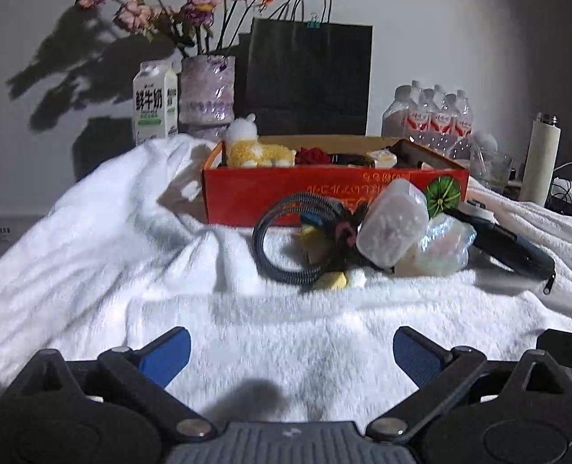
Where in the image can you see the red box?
(332,194)

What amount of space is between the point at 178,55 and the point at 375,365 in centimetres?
78.6

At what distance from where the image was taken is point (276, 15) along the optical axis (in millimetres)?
664

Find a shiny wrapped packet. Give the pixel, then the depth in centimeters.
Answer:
(444, 246), 26.1 centimeters

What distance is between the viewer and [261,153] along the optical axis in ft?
1.611

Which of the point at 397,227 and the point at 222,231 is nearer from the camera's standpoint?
the point at 397,227

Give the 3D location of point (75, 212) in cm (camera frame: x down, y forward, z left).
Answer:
(-2.7, 34.5, 25.3)

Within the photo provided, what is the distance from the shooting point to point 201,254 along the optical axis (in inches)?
10.85

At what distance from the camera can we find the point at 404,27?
0.667 metres

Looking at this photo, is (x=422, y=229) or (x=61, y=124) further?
(x=61, y=124)

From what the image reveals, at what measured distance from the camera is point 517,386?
0.200 ft

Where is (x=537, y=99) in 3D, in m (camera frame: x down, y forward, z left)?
(-0.399, 0.714, -0.726)

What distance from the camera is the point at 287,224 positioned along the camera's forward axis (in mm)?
390

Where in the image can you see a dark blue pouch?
(507, 248)

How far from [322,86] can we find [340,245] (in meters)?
0.464

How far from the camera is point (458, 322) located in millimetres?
233

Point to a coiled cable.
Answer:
(292, 243)

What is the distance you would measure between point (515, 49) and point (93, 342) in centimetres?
107.2

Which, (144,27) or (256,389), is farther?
(144,27)

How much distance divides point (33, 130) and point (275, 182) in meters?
0.863

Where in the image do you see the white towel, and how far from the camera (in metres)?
(117,261), 0.293 metres

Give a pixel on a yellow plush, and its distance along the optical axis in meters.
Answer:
(256, 152), 0.488 meters

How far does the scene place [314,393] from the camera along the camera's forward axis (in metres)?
0.176
